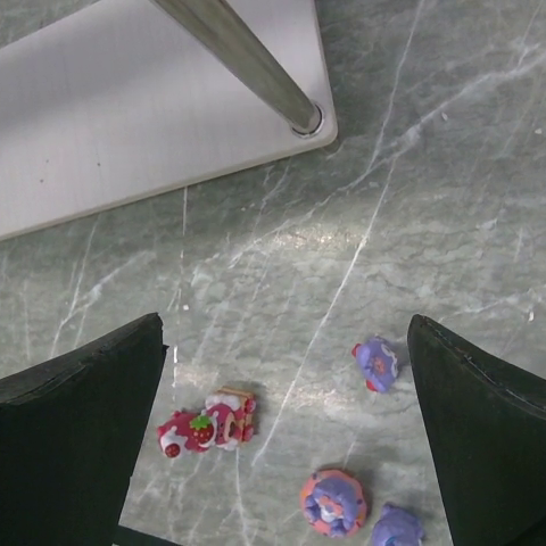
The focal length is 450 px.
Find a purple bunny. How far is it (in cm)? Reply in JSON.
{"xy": [397, 528], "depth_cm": 35.6}
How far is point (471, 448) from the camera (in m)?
0.094
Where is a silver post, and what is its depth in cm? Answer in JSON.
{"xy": [213, 22], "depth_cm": 20.7}
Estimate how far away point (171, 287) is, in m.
0.480
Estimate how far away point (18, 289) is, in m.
0.553
